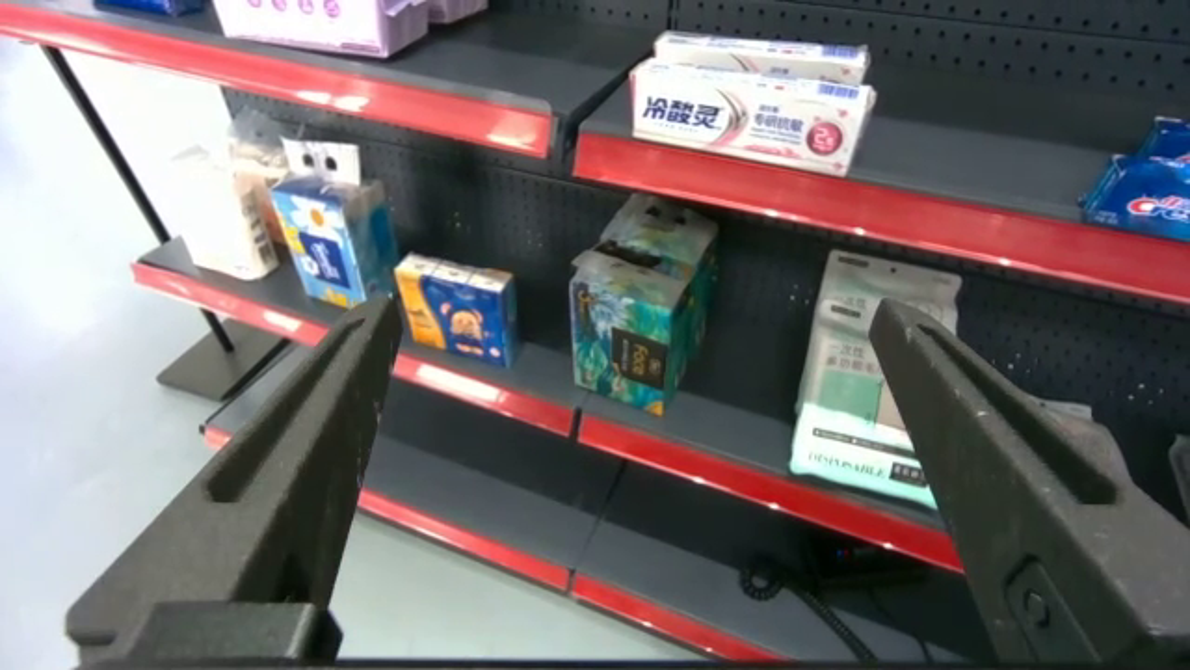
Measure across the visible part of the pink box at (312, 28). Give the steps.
Real size: about 21.6 cm
Endpoints: (224, 28), (426, 28)
Apparent size = 426 - 224 = 202 px
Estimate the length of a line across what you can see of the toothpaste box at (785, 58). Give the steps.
Real size: about 18.7 cm
Endpoints: (655, 47), (868, 66)
Apparent size = sqrt((868 - 655)^2 + (66 - 47)^2) = 214 px
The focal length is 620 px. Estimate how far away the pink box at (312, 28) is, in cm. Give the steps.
Depth = focal length * real size / apparent size = 620 * 21.6 / 202 = 66.3 cm
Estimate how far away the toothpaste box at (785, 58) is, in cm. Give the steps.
Depth = focal length * real size / apparent size = 620 * 18.7 / 214 = 54.2 cm
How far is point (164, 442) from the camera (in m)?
1.369
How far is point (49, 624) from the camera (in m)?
1.093
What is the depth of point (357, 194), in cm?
83.8
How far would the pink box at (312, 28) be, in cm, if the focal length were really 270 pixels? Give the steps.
Depth = focal length * real size / apparent size = 270 * 21.6 / 202 = 28.9 cm
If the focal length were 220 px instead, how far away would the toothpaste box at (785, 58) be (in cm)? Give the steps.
Depth = focal length * real size / apparent size = 220 * 18.7 / 214 = 19.2 cm
